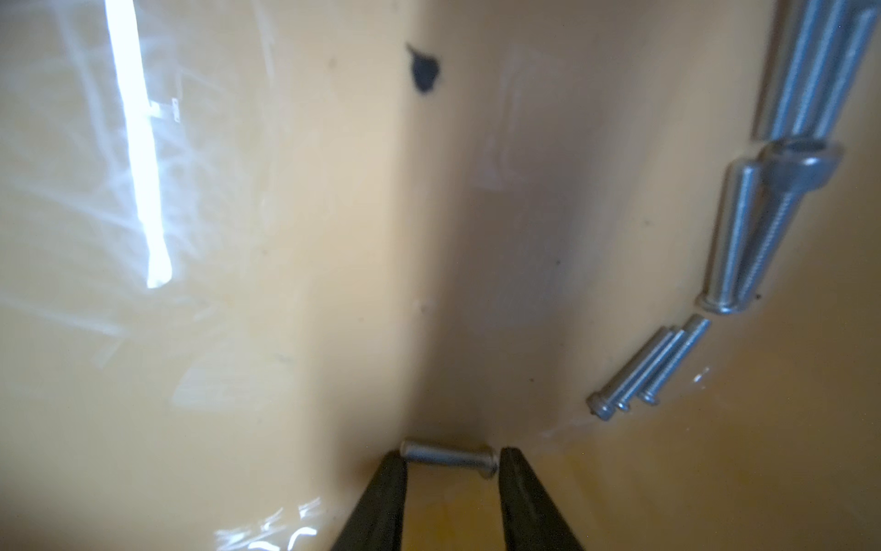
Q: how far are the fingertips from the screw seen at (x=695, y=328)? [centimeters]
I'd put it at 8.6 centimetres.
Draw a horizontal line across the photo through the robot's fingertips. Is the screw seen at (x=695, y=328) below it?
No.
